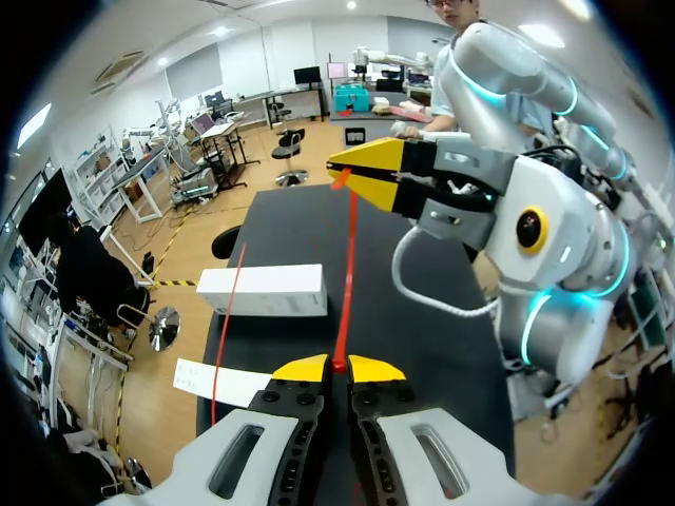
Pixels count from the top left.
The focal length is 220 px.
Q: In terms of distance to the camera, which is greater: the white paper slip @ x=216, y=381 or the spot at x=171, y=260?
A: That would be the spot at x=171, y=260.
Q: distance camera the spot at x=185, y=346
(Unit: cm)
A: I'd say 118.9 centimetres.
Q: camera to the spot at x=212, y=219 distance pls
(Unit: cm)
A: I'd say 202.2 centimetres.
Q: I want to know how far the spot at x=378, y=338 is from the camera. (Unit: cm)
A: The spot at x=378, y=338 sits about 44.6 centimetres away.
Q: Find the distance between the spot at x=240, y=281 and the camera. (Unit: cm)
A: I'd say 41.9 centimetres.
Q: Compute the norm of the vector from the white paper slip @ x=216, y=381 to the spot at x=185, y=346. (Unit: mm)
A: Around 1321 millimetres, point to point.
